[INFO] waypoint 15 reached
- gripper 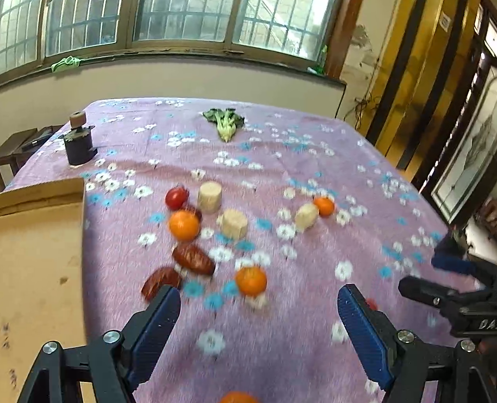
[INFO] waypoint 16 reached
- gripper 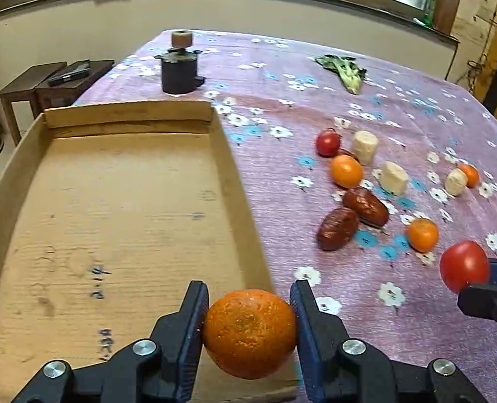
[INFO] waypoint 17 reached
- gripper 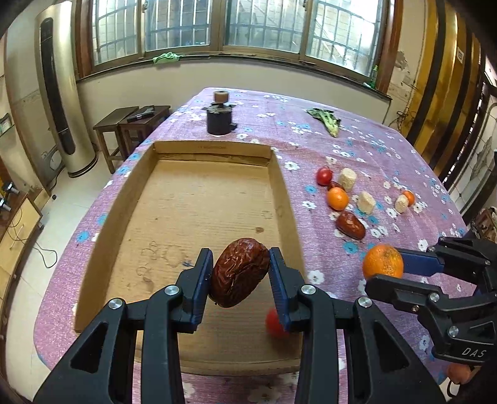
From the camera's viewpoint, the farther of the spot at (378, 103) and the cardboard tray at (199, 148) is the spot at (378, 103).
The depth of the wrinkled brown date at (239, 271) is 0.100 meters.
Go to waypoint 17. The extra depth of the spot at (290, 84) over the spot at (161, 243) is 0.968 meters.
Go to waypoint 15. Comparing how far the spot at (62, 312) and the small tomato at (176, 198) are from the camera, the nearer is the spot at (62, 312).
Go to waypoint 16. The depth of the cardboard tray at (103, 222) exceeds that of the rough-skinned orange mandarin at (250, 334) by 0.141 meters.
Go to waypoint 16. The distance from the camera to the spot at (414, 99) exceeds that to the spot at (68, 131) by 0.251 meters.
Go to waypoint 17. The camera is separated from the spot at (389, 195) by 0.320 meters.
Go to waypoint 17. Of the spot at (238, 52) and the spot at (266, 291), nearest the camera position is the spot at (266, 291).
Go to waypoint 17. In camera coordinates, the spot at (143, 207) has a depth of 0.236 meters.
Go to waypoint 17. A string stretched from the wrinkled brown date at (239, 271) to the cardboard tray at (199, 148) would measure 0.253 meters.
